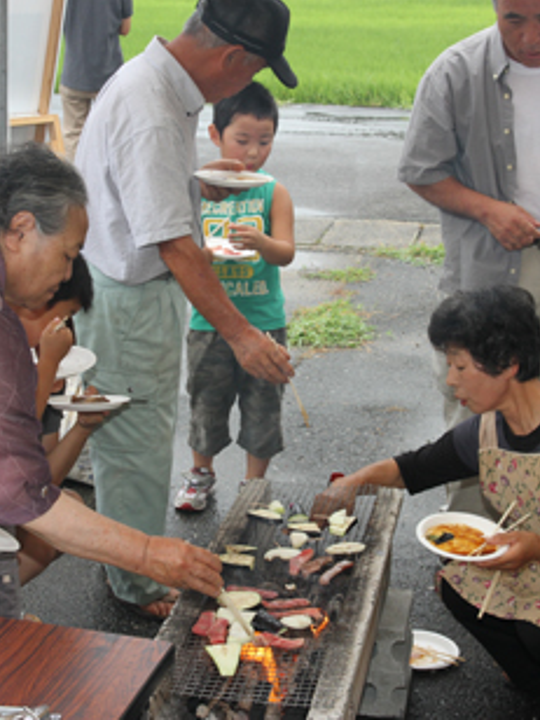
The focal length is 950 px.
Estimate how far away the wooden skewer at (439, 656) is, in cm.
340.6
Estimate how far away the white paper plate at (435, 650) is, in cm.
346.3
